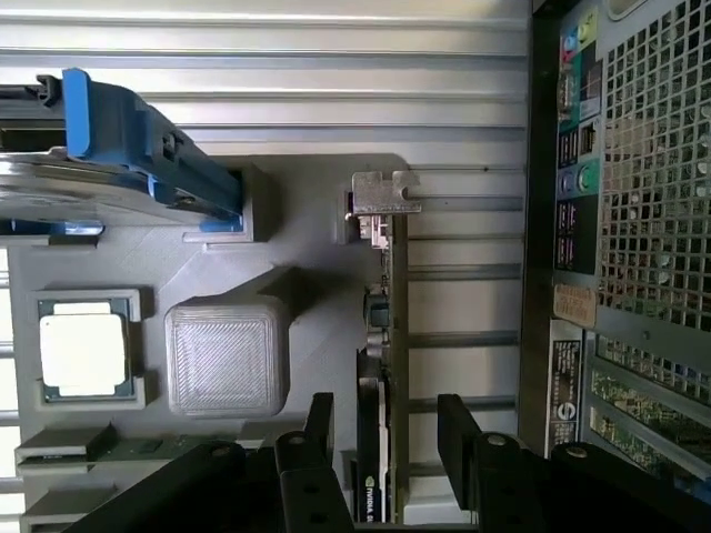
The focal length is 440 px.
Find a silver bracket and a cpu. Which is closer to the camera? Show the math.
Silver bracket: at (383, 194), depth: about 12.4 cm
Cpu: at (81, 350), depth: about 22.5 cm
Depths: 12.4 < 22.5
Closer to the camera: silver bracket
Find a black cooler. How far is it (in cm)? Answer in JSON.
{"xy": [369, 468], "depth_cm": 17.8}
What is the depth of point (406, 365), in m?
0.251
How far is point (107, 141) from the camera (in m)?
0.084
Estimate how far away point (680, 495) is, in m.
0.086
